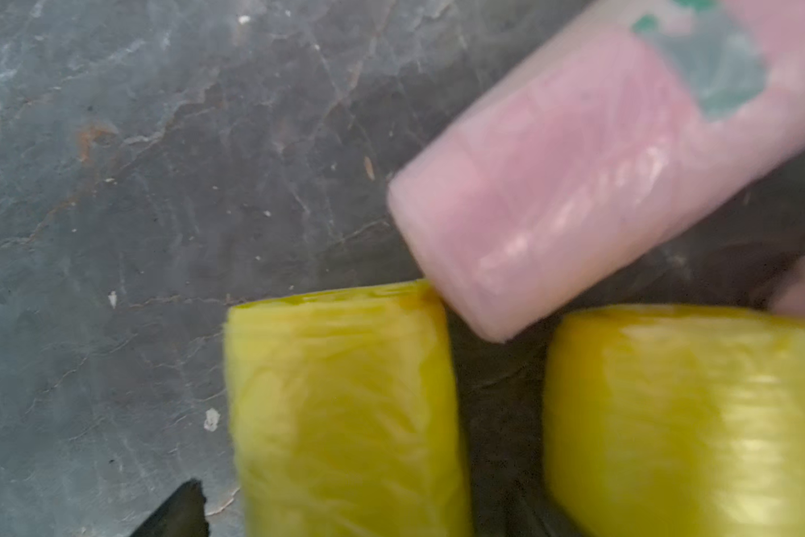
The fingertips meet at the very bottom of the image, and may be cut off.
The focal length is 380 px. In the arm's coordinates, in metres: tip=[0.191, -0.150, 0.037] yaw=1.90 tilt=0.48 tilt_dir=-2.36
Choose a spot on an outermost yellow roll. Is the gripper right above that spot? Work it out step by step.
Outermost yellow roll: at (350, 446)
Where the gripper would land: (350, 506)
Offset right in the image ≈ 0.004 m
Offset up in the image ≈ 0.022 m
Image right, in the arm's axes = (cos(yaw), sin(yaw)) = (cos(1.90), sin(1.90)) = (-0.323, 0.946)
Image up, in the arm's axes = (-sin(yaw), cos(yaw)) = (-0.946, -0.323)
Move = offset right * image right + offset up * image up = 0.004 * (-0.323, 0.946) + 0.022 * (-0.946, -0.323) = (-0.022, -0.003) m
Goal = tip + move = (0.191, -0.150) + (-0.022, -0.003) = (0.169, -0.153) m
Distance to move = sqrt((-0.022)^2 + (-0.003)^2) = 0.022 m
Lined up (within 0.02 m)? 0.022 >= 0.02, so no
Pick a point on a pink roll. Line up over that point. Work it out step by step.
Pink roll: at (721, 60)
Where the gripper would land: (350, 506)
Offset right in the image ≈ 0.064 m
Offset up in the image ≈ 0.085 m
Image right, in the arm's axes = (cos(yaw), sin(yaw)) = (cos(1.90), sin(1.90)) = (-0.323, 0.946)
Image up, in the arm's axes = (-sin(yaw), cos(yaw)) = (-0.946, -0.323)
Move = offset right * image right + offset up * image up = 0.064 * (-0.323, 0.946) + 0.085 * (-0.946, -0.323) = (-0.101, 0.033) m
Goal = tip + move = (0.191, -0.150) + (-0.101, 0.033) = (0.090, -0.117) m
Distance to move = sqrt((-0.101)^2 + 0.033^2) = 0.106 m
Lined up before the move (within 0.02 m)? 0.106 >= 0.02, so no
